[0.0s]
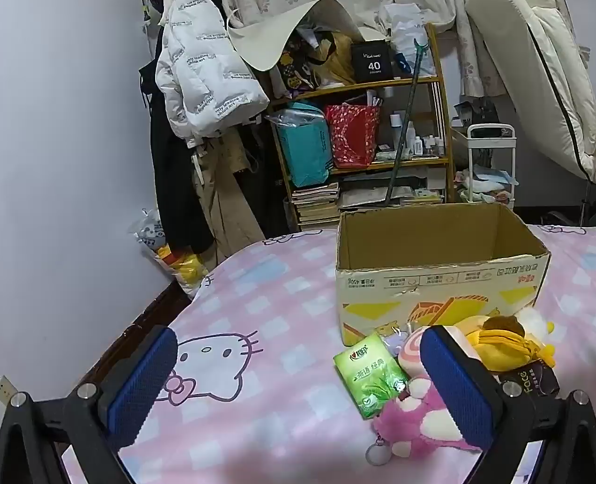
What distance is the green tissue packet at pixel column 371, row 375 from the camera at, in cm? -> 25.1 cm
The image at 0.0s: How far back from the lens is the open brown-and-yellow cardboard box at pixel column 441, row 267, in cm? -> 25.0 cm
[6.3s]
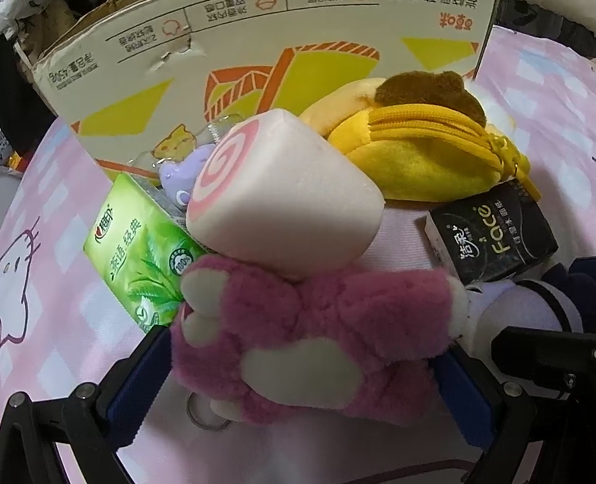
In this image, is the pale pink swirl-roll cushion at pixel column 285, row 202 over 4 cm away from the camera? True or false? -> true
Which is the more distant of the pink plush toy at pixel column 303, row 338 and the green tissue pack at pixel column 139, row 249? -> the green tissue pack
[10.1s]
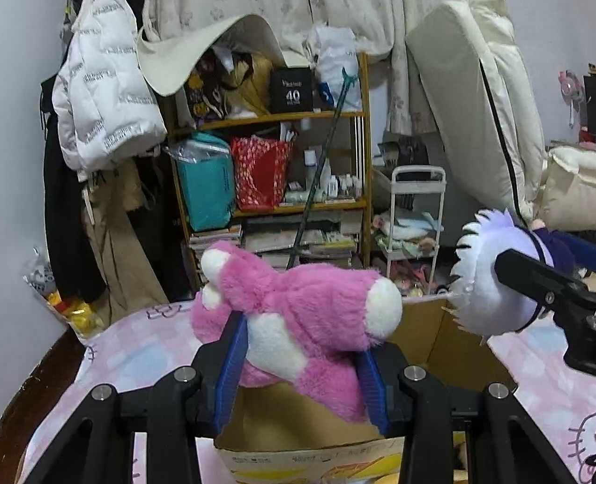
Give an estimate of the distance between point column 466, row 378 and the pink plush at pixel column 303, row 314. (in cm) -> 25.8 cm
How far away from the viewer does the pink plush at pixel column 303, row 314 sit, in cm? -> 9.7 cm
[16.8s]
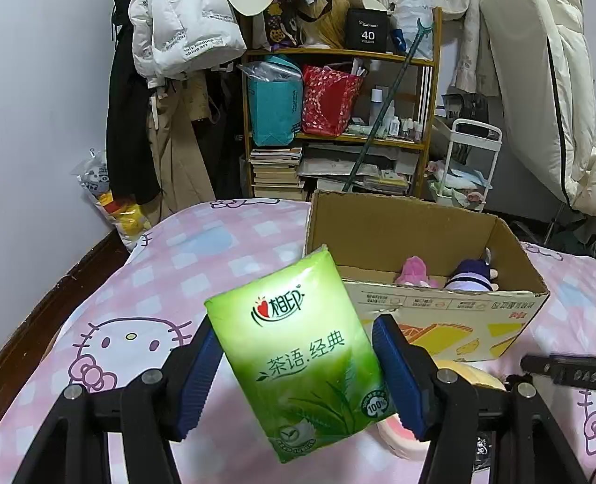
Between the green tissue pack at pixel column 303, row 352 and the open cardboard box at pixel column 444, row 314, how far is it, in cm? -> 17.0 cm
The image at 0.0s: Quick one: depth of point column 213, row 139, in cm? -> 106.0 cm
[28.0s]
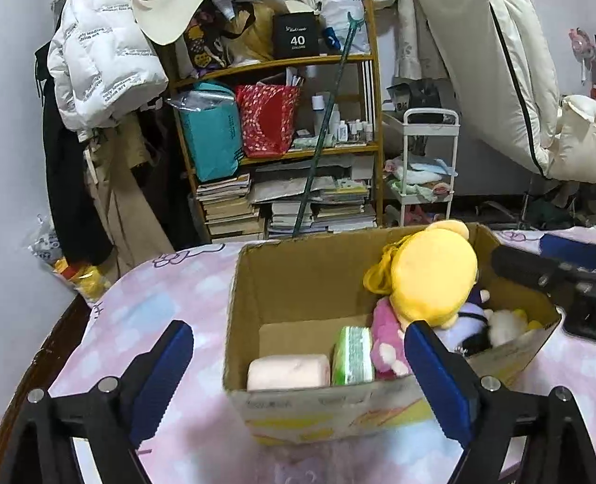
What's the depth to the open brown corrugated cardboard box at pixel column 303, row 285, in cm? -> 28.0 cm
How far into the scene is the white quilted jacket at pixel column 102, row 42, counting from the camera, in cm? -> 46.1 cm
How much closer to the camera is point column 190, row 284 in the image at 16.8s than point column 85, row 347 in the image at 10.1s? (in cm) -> 57.3 cm
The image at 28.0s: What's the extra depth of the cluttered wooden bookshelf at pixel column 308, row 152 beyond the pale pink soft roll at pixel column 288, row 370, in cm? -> 77.4 cm
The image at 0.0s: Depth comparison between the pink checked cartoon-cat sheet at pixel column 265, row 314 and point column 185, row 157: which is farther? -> point column 185, row 157
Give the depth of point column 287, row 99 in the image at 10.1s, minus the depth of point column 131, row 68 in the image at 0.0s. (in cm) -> -13.6 cm
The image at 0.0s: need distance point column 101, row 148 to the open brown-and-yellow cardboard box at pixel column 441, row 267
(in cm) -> 123.9 cm
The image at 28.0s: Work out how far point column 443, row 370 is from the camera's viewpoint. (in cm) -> 7.6 cm
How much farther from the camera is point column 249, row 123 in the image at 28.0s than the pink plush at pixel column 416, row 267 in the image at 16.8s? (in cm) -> 57.5 cm
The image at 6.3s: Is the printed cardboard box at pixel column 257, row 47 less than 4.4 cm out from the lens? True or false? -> false
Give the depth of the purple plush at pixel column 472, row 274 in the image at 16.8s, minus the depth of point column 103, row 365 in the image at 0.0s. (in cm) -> -61.8 cm
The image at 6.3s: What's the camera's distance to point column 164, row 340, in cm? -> 9.5 cm
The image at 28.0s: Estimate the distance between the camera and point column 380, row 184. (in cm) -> 102.6 cm
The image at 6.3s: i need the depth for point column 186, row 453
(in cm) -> 10.4 cm
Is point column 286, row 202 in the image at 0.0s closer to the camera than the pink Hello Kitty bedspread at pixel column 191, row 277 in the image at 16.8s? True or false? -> false
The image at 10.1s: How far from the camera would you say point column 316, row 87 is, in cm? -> 92.1 cm
